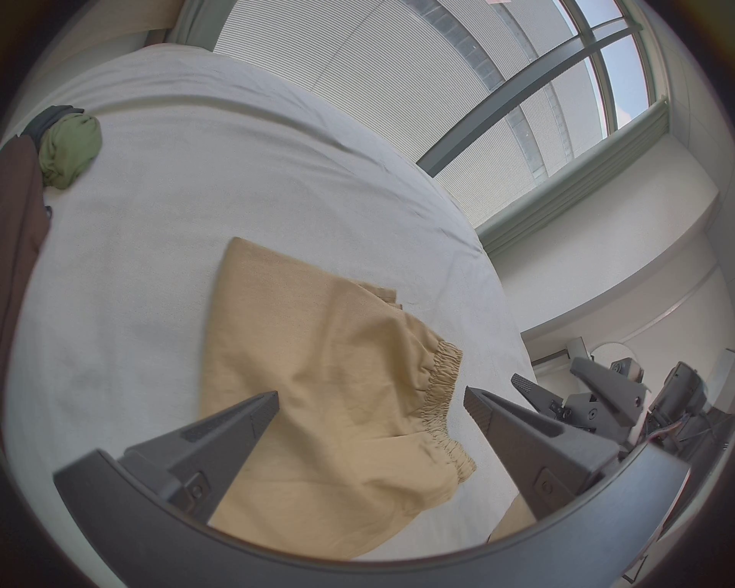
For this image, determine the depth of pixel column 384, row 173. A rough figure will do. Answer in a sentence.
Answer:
The z-distance from the camera to pixel column 384, row 173 is 532 mm.
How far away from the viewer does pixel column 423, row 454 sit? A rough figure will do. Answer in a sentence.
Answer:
The range from the camera to pixel column 423, row 454 is 143 mm.
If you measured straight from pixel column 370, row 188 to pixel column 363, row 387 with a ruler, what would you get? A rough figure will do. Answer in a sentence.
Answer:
The distance from pixel column 370, row 188 to pixel column 363, row 387 is 402 mm.
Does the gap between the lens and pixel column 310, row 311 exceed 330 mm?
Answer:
No.
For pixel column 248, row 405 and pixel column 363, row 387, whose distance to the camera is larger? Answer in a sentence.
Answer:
When pixel column 248, row 405 and pixel column 363, row 387 are compared by camera distance, the farther is pixel column 363, row 387.
